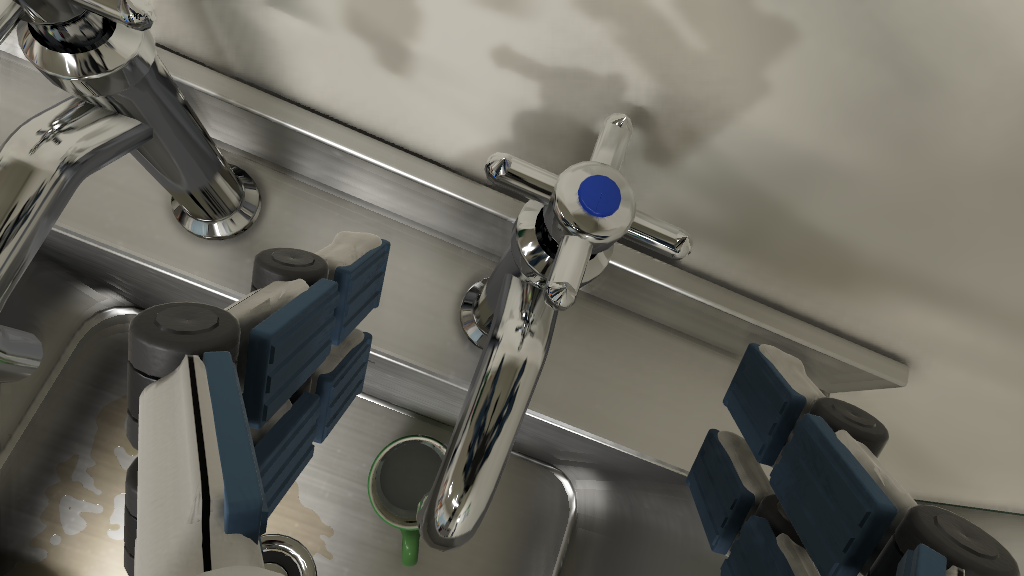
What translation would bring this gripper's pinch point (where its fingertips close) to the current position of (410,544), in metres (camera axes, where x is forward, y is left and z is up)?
(0.338, 0.097, -0.198)

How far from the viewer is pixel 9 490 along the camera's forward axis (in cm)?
51.0

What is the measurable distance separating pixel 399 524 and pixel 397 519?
0.018m

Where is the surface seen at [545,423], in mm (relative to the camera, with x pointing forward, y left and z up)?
(348, -21, -85)

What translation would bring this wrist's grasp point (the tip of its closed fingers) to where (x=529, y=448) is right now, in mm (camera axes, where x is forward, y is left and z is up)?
(387, -8, -128)

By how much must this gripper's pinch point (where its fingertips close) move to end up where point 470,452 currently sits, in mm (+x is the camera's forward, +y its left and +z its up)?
(46, 23, -31)

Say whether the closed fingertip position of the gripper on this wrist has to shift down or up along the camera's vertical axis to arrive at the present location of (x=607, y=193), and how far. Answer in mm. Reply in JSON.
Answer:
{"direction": "up", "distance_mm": 54}

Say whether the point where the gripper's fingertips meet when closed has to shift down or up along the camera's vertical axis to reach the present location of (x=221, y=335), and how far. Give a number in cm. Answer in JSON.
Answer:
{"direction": "up", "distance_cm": 1.8}

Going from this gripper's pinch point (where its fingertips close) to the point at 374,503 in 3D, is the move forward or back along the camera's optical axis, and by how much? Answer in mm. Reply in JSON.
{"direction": "forward", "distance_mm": 332}

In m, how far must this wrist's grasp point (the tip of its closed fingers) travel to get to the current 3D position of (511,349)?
0.054

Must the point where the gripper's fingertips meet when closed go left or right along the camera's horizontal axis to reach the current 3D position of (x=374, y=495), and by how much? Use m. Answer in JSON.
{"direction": "left", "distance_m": 0.130}

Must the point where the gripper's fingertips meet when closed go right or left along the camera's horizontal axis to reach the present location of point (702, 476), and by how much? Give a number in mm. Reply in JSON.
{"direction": "right", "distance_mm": 44}

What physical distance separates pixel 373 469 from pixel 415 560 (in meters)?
0.090

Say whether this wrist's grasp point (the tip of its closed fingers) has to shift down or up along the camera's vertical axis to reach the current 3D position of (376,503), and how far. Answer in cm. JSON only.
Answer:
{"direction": "down", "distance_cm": 16.1}

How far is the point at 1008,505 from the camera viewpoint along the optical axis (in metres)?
0.552

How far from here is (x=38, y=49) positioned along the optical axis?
0.181 m

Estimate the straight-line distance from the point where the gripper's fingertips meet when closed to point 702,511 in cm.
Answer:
5.4

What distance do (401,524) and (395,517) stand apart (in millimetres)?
24

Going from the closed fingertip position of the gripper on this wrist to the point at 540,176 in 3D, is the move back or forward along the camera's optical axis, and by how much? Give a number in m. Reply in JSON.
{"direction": "forward", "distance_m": 0.026}

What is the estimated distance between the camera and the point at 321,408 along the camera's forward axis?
0.134 metres
